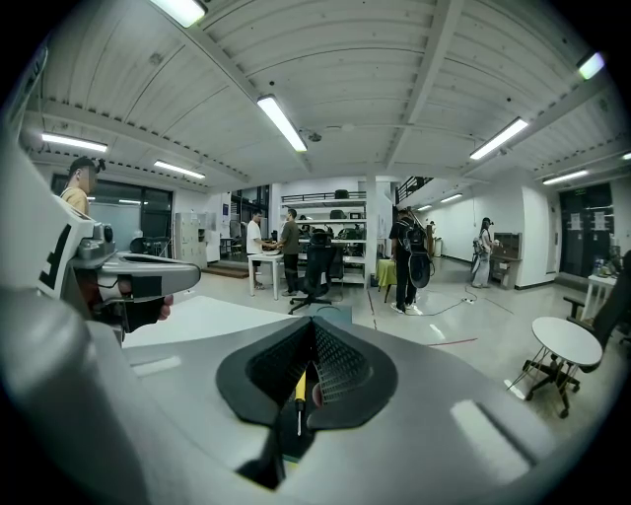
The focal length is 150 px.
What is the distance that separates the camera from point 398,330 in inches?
58.28

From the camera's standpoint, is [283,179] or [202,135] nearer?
[202,135]

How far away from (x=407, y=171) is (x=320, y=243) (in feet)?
9.851

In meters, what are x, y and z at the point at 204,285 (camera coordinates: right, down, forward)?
(-2.482, 0.933, 2.917)

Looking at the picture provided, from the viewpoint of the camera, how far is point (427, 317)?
65.12 inches

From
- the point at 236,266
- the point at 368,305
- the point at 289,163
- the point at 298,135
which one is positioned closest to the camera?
the point at 298,135

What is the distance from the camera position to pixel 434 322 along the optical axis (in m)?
1.515

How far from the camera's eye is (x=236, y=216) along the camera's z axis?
17.722ft

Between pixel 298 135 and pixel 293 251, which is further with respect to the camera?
pixel 293 251

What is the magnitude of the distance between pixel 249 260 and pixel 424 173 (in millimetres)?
4318

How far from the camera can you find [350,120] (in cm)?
186.3

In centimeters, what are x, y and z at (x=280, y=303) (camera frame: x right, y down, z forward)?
(-53.1, 96.5, 233.6)

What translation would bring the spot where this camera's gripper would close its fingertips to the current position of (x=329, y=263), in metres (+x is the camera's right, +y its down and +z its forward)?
(0.240, 0.201, 1.881)

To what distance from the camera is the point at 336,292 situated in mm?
2782

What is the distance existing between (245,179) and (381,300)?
4.560 m

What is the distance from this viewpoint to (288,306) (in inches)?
88.63

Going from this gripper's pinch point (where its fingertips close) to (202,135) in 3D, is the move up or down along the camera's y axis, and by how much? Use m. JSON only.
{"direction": "up", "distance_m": 1.968}

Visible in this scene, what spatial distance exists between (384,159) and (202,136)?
3750mm

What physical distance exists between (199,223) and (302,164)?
368.9 cm

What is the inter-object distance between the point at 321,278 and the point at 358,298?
40.97 inches

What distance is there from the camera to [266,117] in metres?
1.578

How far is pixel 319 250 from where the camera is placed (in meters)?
1.819

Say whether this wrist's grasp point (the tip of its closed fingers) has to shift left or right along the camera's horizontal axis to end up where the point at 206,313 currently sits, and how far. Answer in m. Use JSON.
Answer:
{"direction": "left", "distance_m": 0.452}

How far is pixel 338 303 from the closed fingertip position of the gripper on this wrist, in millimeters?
2436

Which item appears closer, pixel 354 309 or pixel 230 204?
pixel 354 309

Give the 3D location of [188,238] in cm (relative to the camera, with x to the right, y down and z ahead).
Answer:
(-363.9, -20.1, 362.9)

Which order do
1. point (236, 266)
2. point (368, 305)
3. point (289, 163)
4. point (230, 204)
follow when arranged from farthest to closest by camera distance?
point (230, 204) → point (236, 266) → point (289, 163) → point (368, 305)
